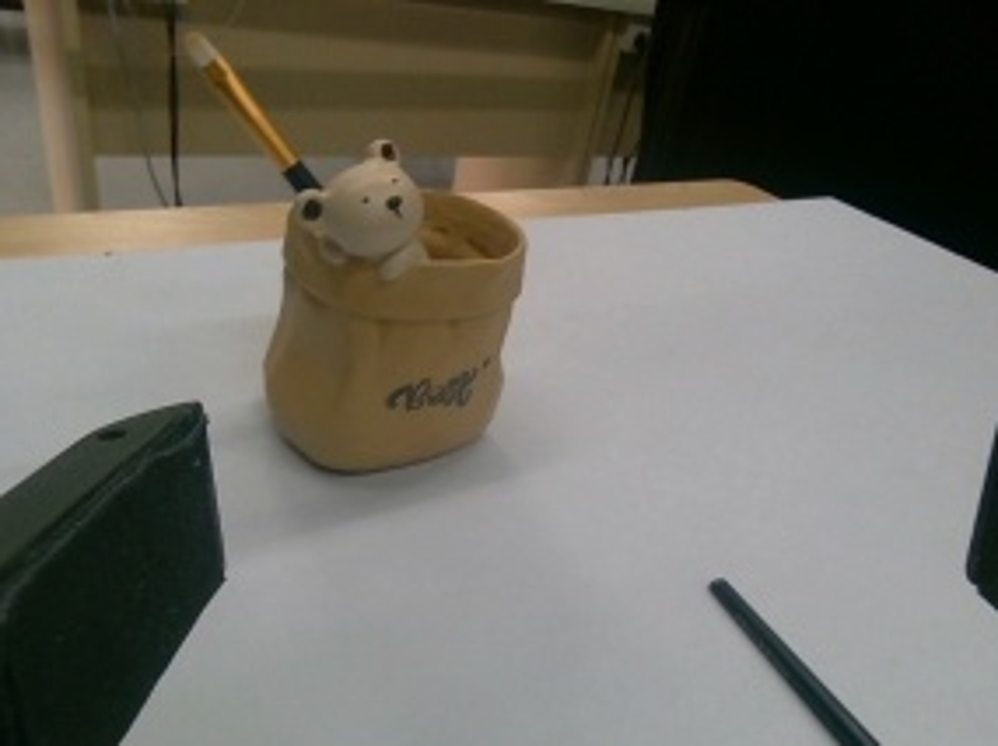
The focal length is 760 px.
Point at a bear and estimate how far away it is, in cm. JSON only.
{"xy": [358, 215], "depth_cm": 20.1}
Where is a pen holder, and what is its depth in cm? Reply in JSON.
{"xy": [383, 376], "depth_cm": 23.4}
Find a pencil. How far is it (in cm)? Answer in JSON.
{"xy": [828, 712], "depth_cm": 20.6}
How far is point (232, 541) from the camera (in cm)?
22.3
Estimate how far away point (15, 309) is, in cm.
30.1
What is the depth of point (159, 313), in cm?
31.9
